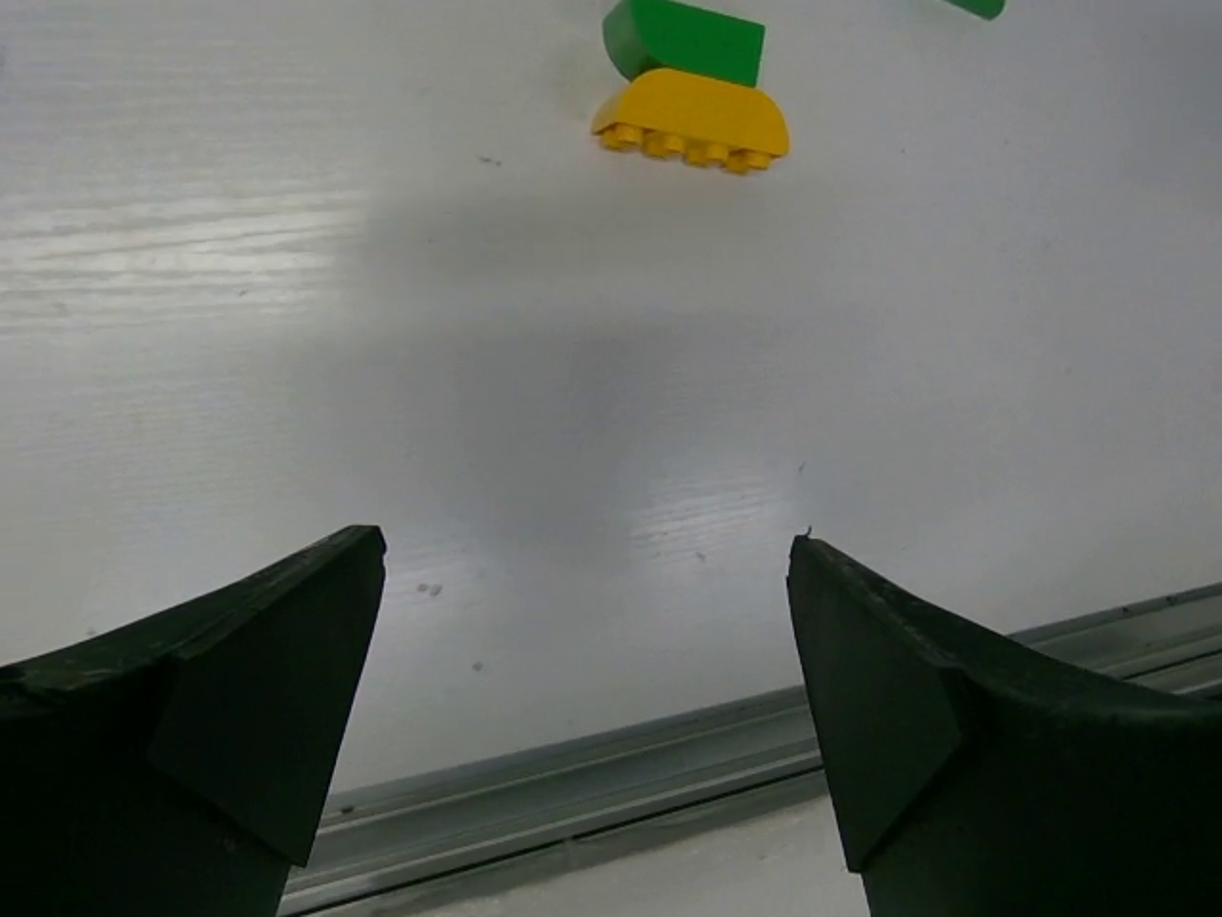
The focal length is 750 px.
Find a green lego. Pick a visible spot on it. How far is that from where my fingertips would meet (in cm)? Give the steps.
Where the fingertips would meet: pixel (580, 549), depth ≈ 14.9 cm
Green lego: pixel (646, 33), depth ≈ 23.3 cm
Ahead = object depth − fingertip depth = 23.3 − 14.9 = 8.4 cm
Right of the fingertips ≈ 1.7 cm
Down from the fingertips ≈ -15.2 cm
Total distance = √(ahead² + right² + down²) = √(8.4² + 1.7² + (-15.2)²) = 17.4 cm
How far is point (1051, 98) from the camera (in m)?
0.313
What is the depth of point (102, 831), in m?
0.070
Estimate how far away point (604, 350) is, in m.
0.286
